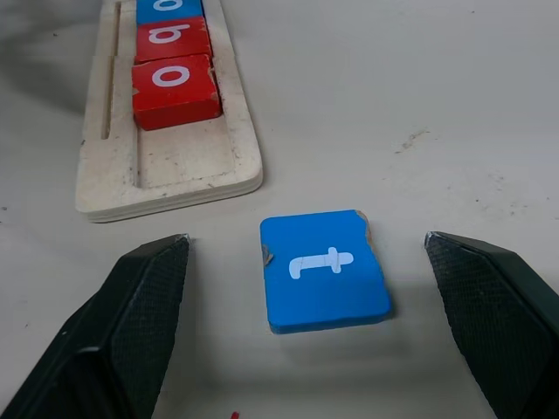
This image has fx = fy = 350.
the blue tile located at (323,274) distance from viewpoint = 8.8 centimeters
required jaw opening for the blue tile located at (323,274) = 3.0 centimeters
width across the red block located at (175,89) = 3.0 centimeters
